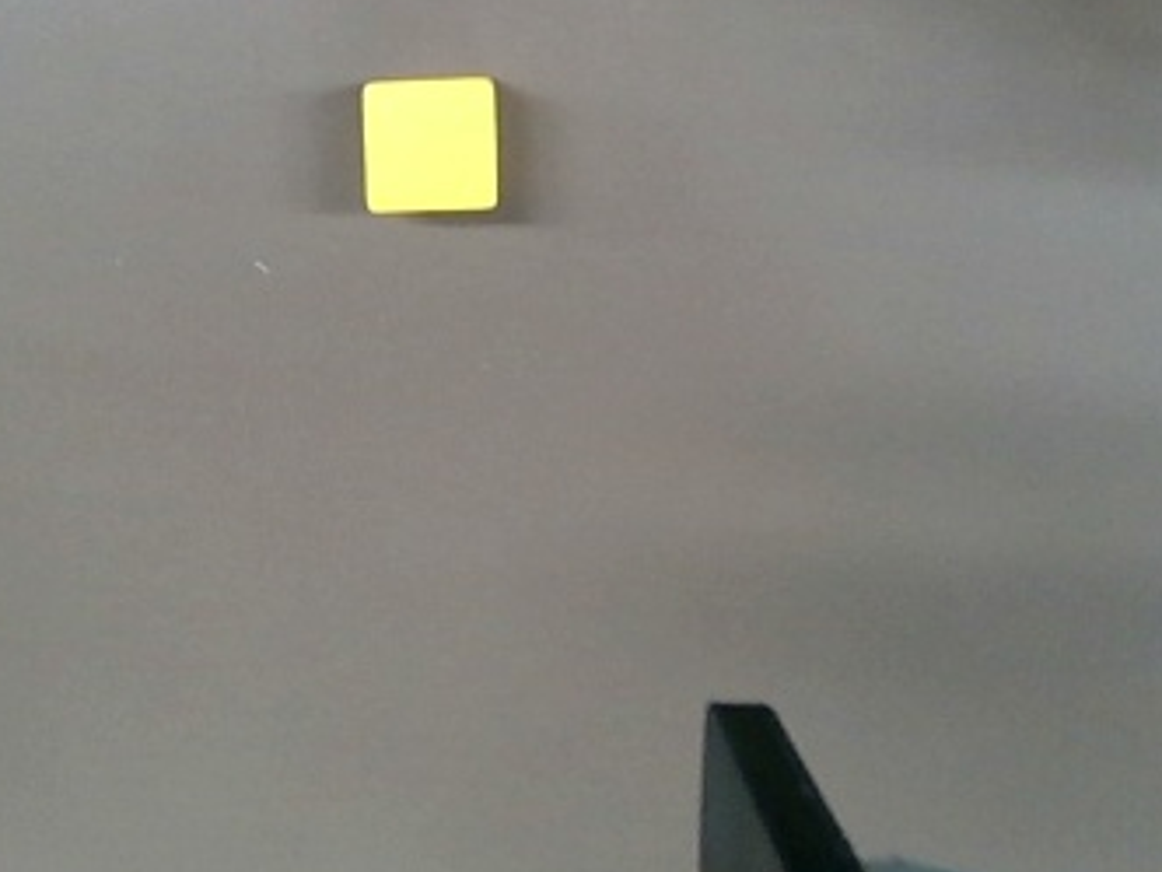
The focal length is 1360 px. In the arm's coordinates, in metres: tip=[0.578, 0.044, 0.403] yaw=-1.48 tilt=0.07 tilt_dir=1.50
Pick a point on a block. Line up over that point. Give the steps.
Block: at (432, 148)
Where the gripper would land: (444, 283)
Offset right in the image ≈ -0.002 m
Offset up in the image ≈ 0.058 m
Image right, in the arm's axes = (cos(yaw), sin(yaw)) = (cos(-1.48), sin(-1.48)) = (0.091, -0.996)
Image up, in the arm's axes = (-sin(yaw), cos(yaw)) = (0.996, 0.091)
Move = offset right × image right + offset up × image up = -0.002 × (0.091, -0.996) + 0.058 × (0.996, 0.091) = (0.058, 0.007) m
Goal = tip + move = (0.578, 0.044) + (0.058, 0.007) = (0.636, 0.051) m
Distance to move = √(0.058² + 0.007²) = 0.058 m
Lined up before the move (within 0.02 m)? 0.058 ≥ 0.02, so no
